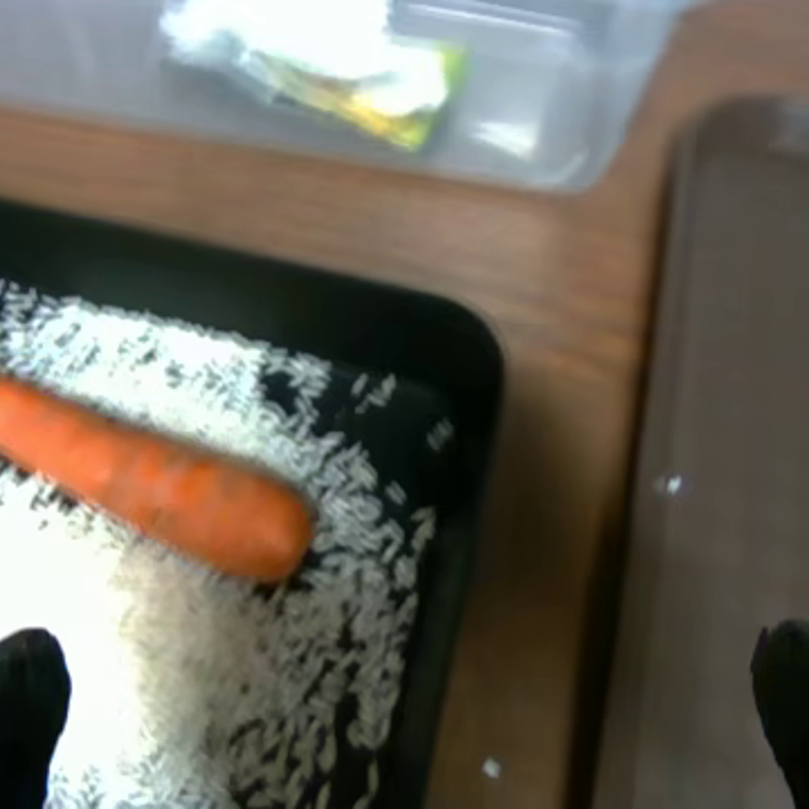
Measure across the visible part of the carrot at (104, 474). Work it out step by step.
Actual size ≈ 2.4 cm
Edge pixels: (92, 503), (127, 425)
Size in the image = sqrt((127 - 92)^2 + (503 - 425)^2) = 85 px
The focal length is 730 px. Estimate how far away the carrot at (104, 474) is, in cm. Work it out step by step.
Distance = focal length * actual size / size in the image = 730 * 2.4 / 85 = 20.6 cm
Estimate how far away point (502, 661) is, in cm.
21.6
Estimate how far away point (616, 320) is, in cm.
28.1
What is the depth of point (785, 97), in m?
0.332
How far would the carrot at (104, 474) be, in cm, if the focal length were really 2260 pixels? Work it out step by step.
Distance = focal length * actual size / size in the image = 2260 * 2.4 / 85 = 63.8 cm
